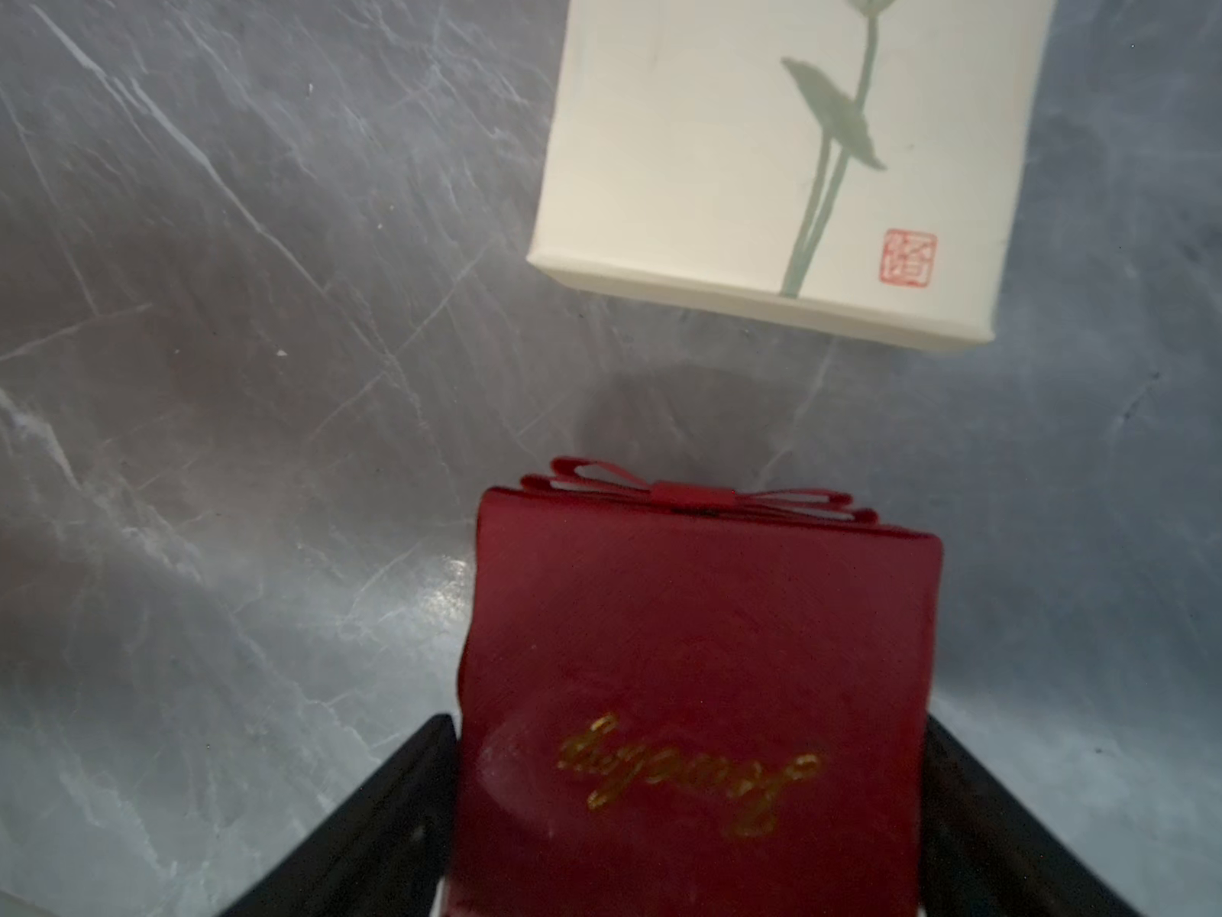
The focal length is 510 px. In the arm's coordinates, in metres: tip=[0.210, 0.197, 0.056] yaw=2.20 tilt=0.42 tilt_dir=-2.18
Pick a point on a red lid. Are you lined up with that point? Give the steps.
Red lid: at (691, 675)
Where the gripper would land: (682, 740)
Gap right in the image ≈ 0.003 m
Gap up in the image ≈ 0.015 m
Image right, in the arm's axes = (cos(yaw), sin(yaw)) = (cos(2.20), sin(2.20)) = (-0.589, 0.808)
Image up, in the arm's axes = (-sin(yaw), cos(yaw)) = (-0.808, -0.589)
Move = gap right × image right + gap up × image up = 0.003 × (-0.589, 0.808) + 0.015 × (-0.808, -0.589) = (-0.014, -0.006) m
New position = tip + move = (0.210, 0.197) + (-0.014, -0.006) = (0.196, 0.191) m
Length of the move = √((-0.014)² + (-0.006)²) = 0.015 m
Lined up (within 0.02 m)? 0.015 < 0.02, so yes
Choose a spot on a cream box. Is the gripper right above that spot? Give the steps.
Cream box: at (772, 158)
Where the gripper would land: (682, 740)
Gap right in the image ≈ 0.015 m
Gap up in the image ≈ 0.099 m
Image right, in the arm's axes = (cos(yaw), sin(yaw)) = (cos(2.20), sin(2.20)) = (-0.589, 0.808)
Image up, in the arm's axes = (-sin(yaw), cos(yaw)) = (-0.808, -0.589)
Move = gap right × image right + gap up × image up = 0.015 × (-0.589, 0.808) + 0.099 × (-0.808, -0.589) = (-0.089, -0.046) m
New position = tip + move = (0.210, 0.197) + (-0.089, -0.046) = (0.121, 0.151) m
Length of the move = √((-0.089)² + (-0.046)²) = 0.100 m
Lined up (within 0.02 m)? 0.100 ≥ 0.02, so no
